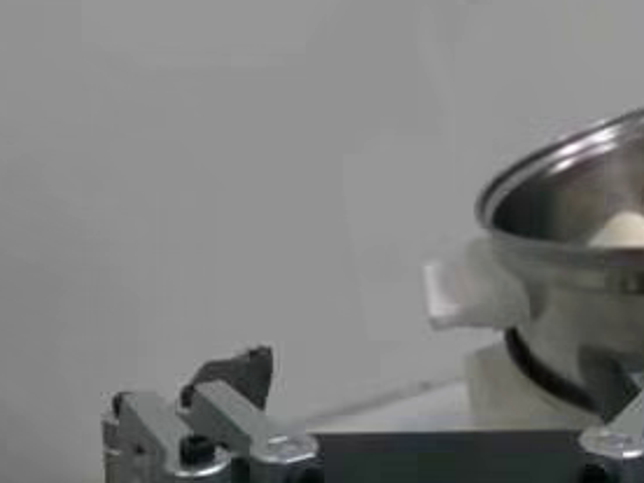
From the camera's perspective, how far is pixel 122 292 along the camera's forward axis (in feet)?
2.260

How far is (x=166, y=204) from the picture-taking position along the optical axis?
0.667 meters

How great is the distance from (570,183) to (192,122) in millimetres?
333

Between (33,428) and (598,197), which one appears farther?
(33,428)

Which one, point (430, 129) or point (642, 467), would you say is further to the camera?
point (430, 129)

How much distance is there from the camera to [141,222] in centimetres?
67.2

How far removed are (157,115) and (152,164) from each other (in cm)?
4.2

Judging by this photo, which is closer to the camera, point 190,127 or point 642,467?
point 642,467

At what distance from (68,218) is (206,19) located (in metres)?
0.206

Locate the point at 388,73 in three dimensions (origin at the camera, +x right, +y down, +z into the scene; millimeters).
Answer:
(56, -142, 635)

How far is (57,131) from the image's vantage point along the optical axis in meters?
0.652

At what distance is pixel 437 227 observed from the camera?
26.41 inches

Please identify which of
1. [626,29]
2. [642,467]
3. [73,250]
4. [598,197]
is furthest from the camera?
[73,250]

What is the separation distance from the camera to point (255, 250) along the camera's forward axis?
0.678 m

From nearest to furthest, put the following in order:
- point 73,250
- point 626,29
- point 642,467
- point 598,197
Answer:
1. point 642,467
2. point 598,197
3. point 626,29
4. point 73,250

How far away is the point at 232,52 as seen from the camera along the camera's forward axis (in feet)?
2.076

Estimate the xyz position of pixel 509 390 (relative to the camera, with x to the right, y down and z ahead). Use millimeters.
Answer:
(91, 71, 368)

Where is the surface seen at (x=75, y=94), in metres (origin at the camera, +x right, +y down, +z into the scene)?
(-0.202, -0.122, 0.643)

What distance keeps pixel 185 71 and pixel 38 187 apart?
0.159 meters

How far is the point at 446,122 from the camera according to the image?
0.646 metres

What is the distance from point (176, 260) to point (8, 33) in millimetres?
230

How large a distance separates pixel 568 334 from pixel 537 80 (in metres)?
0.383

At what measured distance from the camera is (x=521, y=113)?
64.4cm
